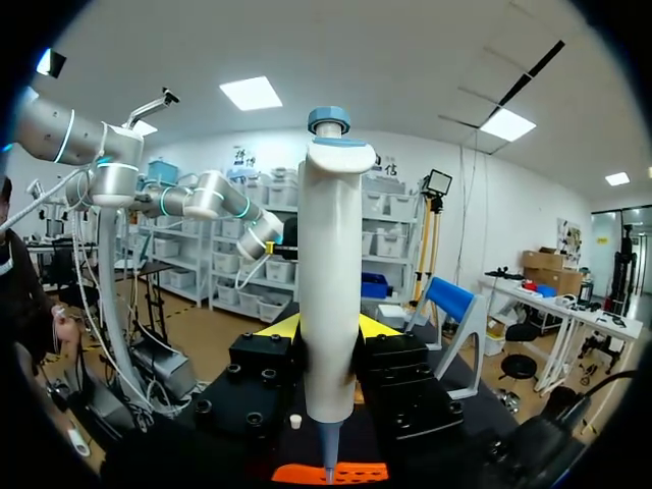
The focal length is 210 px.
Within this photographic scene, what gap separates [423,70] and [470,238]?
2210 mm

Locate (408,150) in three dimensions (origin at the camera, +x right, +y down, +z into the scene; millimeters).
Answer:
(1061, -1201, 2629)

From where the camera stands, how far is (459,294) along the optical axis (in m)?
0.424

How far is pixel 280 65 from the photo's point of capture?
1488 mm

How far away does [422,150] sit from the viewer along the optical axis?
260.7 cm

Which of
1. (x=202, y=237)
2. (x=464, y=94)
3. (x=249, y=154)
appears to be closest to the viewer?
(x=464, y=94)

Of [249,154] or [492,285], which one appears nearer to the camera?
[492,285]

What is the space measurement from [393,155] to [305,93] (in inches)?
55.23

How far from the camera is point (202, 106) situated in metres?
2.081

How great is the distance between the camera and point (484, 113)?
162.4cm

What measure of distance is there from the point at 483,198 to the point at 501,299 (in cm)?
155.4

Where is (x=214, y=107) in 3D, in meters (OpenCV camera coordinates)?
(-1.536, -1.735, 2.160)

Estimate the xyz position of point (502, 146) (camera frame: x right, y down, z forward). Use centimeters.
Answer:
(245.8, -131.2, 211.1)

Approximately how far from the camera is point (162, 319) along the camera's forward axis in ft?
4.190

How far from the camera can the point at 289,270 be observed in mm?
2367

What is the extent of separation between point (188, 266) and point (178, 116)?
7.293ft

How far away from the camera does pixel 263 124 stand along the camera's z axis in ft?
9.033

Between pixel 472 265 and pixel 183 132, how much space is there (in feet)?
16.594

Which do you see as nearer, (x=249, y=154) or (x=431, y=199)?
(x=431, y=199)

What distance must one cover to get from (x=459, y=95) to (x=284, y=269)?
2.628 meters

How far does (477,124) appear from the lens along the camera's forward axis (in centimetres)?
189.3

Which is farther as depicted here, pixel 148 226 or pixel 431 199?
pixel 148 226

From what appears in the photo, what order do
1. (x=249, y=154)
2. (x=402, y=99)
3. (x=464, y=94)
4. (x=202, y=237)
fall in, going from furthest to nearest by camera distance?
(x=249, y=154), (x=202, y=237), (x=402, y=99), (x=464, y=94)
